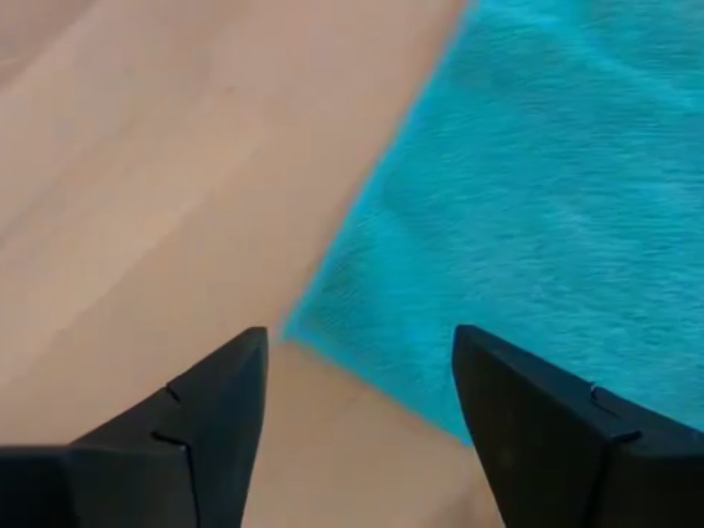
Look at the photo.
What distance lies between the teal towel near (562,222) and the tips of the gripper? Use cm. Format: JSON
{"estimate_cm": 10.9}
